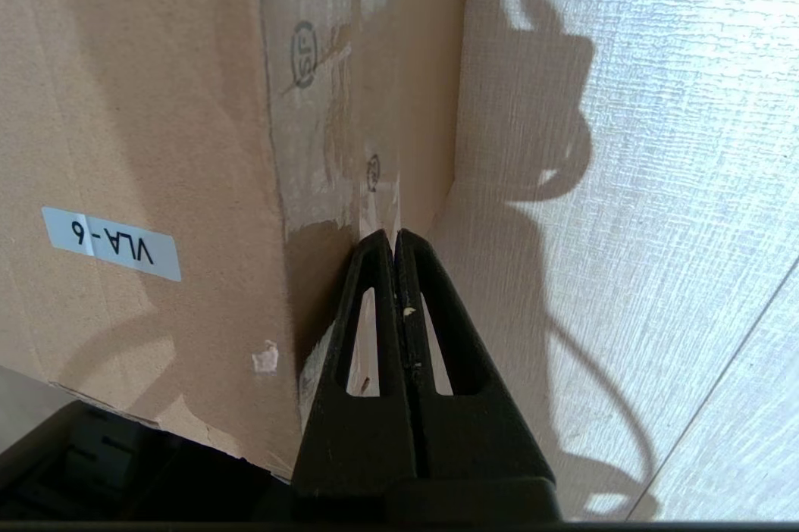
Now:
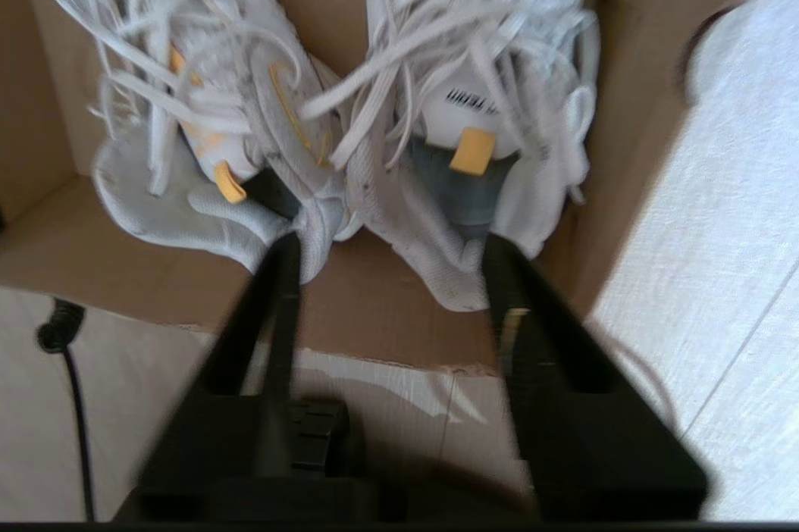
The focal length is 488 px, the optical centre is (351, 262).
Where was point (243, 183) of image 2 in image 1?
out of view
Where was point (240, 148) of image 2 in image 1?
out of view
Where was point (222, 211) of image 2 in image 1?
out of view
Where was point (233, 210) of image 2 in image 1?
out of view
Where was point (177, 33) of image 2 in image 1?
out of view
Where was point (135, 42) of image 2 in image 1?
out of view
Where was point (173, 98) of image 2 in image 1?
out of view
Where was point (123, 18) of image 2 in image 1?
out of view
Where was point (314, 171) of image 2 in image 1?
out of view
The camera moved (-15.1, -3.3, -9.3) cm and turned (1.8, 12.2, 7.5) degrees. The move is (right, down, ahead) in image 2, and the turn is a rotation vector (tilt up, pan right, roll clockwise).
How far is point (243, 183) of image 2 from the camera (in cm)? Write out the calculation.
In image 1: out of view, so can't triangulate
Depth: about 17.7 cm
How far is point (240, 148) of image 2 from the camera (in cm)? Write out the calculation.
In image 1: out of view, so can't triangulate
Depth: about 16.4 cm
